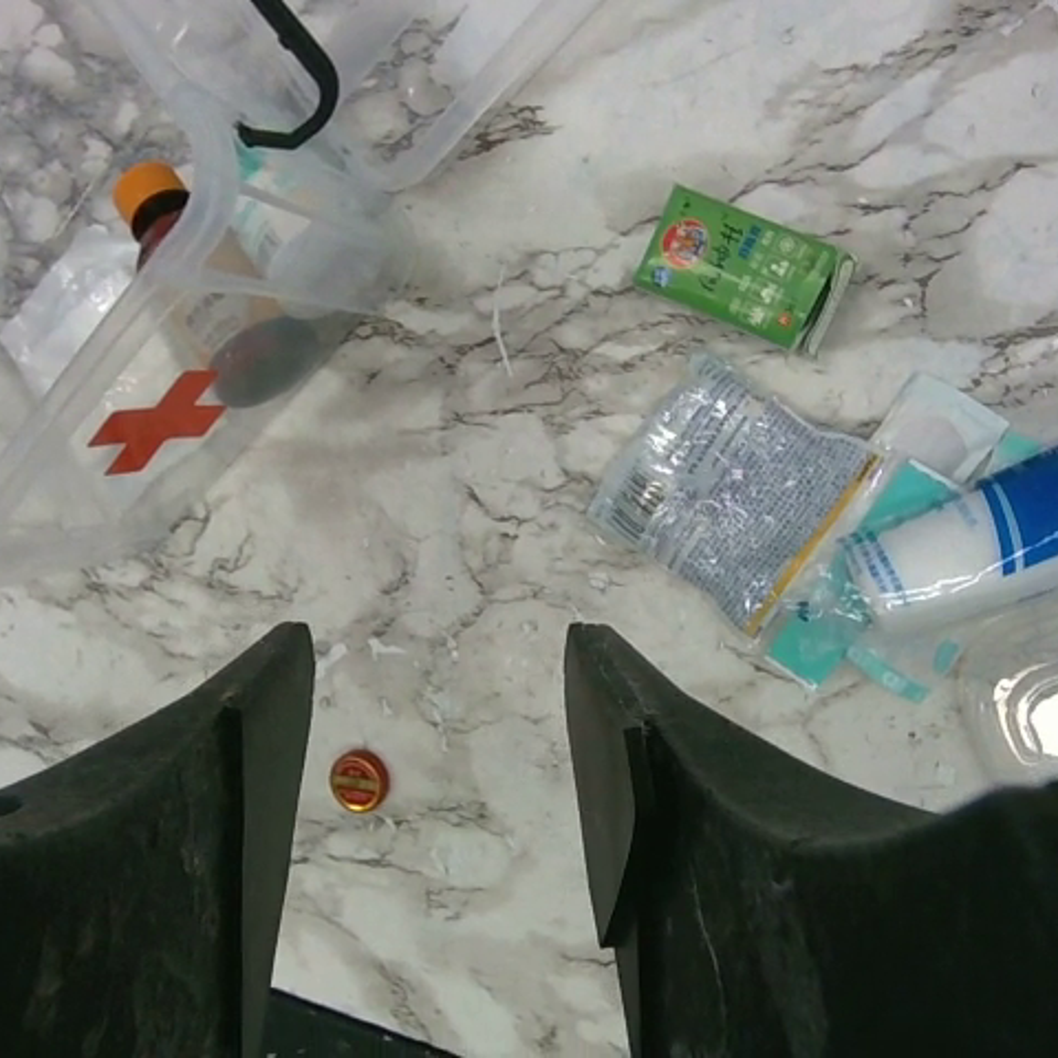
* **the blue-banded tube camera distance (centimetres):** 23.3
* **estimated width of the small red cap (centimetres):** 2.7
* **the small red cap distance from viewpoint (centimetres):** 36.6
